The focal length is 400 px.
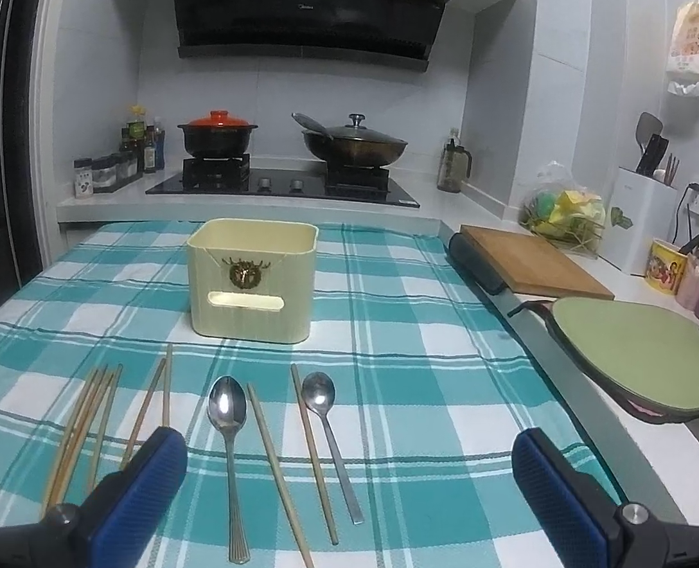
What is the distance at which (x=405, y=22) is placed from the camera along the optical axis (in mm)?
1082

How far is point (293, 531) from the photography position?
257 mm

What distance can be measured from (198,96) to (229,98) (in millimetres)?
123

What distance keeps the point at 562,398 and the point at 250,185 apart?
941mm

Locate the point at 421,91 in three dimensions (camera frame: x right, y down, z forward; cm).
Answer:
(26.6, -72.4, 134.0)

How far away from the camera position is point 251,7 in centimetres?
101.4

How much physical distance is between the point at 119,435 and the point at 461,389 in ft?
1.25

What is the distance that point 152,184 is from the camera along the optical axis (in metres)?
1.07

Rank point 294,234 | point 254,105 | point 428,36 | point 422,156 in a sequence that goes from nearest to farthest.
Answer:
point 294,234, point 428,36, point 254,105, point 422,156

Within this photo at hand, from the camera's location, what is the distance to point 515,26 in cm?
92.8

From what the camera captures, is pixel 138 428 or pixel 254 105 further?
pixel 254 105

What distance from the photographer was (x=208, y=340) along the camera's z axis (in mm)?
483

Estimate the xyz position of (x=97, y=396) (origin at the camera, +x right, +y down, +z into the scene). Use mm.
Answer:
(-276, 118, 354)

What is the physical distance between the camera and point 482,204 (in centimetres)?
119.0

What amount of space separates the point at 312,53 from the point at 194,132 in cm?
50.8

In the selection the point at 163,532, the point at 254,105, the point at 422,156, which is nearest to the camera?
the point at 163,532

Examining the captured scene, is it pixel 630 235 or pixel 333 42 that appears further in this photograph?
pixel 333 42

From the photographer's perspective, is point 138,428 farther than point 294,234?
No

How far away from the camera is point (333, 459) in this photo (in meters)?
0.33

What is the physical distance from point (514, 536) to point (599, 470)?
13.9 centimetres

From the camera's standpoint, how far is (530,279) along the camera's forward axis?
1.902 feet

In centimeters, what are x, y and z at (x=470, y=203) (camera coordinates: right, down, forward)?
(38.6, -26.1, 120.7)

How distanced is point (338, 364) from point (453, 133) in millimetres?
1171
